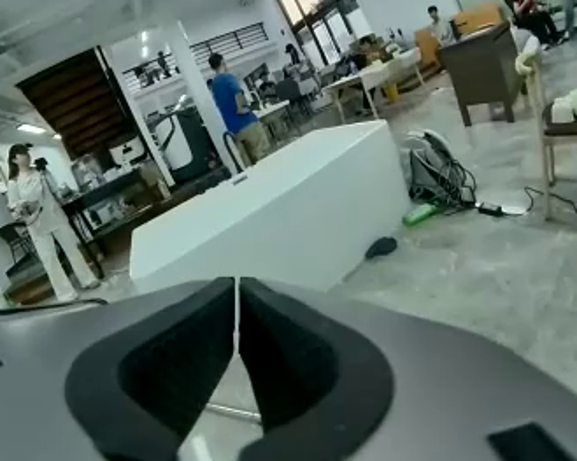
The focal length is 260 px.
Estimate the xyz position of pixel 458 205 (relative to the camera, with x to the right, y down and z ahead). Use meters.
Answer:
(0.945, -0.088, 1.416)

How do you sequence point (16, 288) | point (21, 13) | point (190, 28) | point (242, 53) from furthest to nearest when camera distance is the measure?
point (242, 53) > point (190, 28) > point (16, 288) > point (21, 13)

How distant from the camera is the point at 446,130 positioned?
7.706ft

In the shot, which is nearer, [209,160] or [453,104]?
[453,104]

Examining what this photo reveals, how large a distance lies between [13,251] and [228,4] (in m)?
5.638

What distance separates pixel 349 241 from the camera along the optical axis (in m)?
1.366

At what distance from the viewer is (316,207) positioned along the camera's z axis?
1.205 meters

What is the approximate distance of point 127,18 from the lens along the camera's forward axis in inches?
88.02

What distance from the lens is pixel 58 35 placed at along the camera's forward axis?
187.9 cm

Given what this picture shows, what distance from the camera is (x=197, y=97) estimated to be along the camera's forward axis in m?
3.025

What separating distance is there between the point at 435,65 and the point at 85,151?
7192mm

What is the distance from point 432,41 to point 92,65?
20.701ft

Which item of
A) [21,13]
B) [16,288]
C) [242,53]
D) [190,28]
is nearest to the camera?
[21,13]

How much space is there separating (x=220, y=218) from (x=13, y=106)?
4.763m

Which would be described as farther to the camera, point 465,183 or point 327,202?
point 465,183

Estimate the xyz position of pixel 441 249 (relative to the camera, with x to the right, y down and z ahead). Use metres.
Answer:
(0.730, 0.121, 1.273)

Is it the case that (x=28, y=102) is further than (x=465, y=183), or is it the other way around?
(x=28, y=102)

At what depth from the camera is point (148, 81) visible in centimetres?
356.0

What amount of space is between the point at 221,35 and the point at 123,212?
3554mm

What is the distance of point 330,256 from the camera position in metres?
1.321

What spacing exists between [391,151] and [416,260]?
1.893 feet

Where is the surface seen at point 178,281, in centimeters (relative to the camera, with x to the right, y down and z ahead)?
(-40.2, 20.6, 96.9)

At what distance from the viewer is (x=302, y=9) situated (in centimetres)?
399.1
